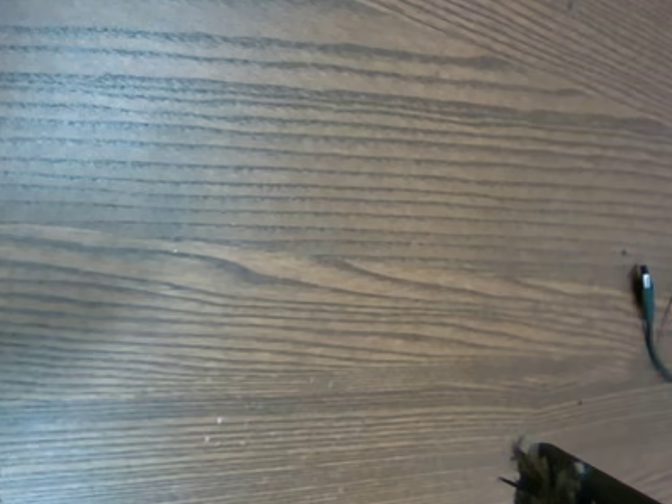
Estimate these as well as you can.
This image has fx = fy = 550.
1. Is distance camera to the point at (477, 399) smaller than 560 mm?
yes
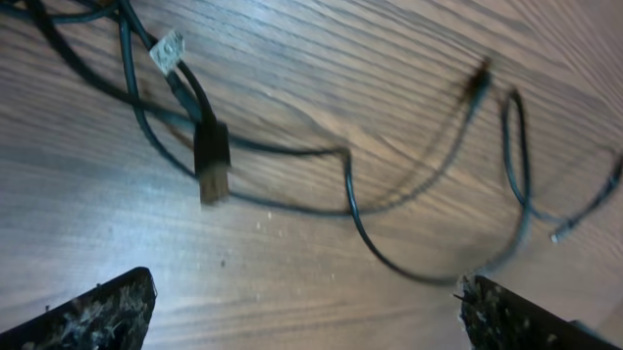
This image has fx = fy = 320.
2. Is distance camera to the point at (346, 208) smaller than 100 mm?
no
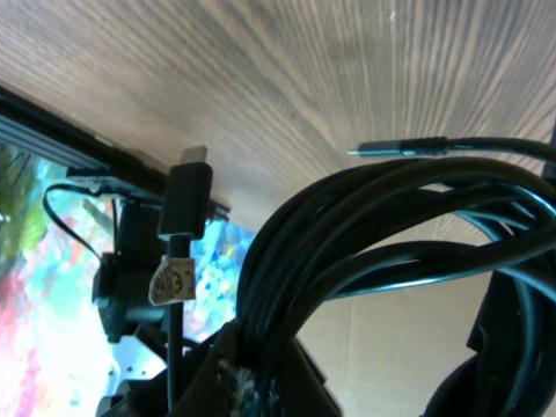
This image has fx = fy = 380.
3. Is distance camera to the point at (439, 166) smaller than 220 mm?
yes
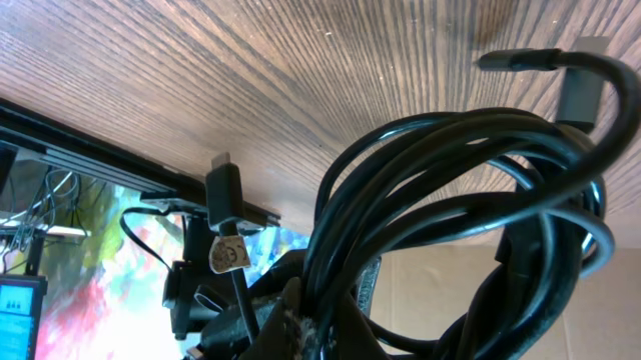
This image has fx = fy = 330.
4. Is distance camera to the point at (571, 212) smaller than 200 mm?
yes
